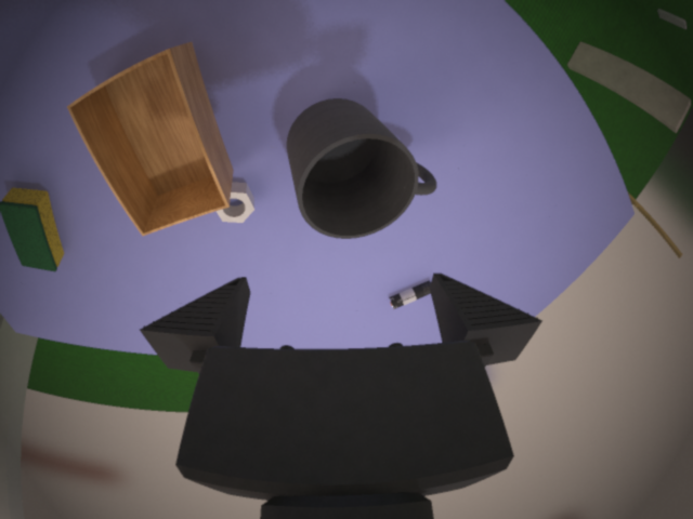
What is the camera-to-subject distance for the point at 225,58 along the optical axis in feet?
0.487

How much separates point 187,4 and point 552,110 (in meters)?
0.375

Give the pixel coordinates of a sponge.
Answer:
(39, 228)

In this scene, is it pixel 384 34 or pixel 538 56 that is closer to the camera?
pixel 384 34

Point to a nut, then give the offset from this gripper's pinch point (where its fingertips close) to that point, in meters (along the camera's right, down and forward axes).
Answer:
(238, 210), offset (-0.095, -0.056, 0.109)

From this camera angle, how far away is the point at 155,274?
0.274 m

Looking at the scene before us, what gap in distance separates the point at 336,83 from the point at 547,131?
26.9cm

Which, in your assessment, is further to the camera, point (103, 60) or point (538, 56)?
point (538, 56)

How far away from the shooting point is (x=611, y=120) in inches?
49.66

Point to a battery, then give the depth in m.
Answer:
[410, 295], 0.422 m

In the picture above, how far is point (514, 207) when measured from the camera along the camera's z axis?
0.354 m

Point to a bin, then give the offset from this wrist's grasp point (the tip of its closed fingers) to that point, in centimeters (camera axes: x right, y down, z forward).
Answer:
[157,141], offset (-14.5, -10.5, 4.1)

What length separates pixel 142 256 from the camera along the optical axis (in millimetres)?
250

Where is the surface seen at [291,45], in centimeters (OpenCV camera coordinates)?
(-3.9, -15.1, 15.5)

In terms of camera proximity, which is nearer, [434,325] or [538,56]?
[538,56]

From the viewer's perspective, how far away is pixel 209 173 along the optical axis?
8.24 inches

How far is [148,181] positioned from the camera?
19.1 centimetres

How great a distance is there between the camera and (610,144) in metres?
1.448

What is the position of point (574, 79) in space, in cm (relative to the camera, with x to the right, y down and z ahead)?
(131.9, -104.4, 99.9)

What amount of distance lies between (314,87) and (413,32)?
9.0 cm

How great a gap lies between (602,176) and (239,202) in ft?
1.983

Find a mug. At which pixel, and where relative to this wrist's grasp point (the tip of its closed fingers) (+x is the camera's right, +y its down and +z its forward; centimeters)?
(351, 171), offset (0.7, -9.2, 11.6)
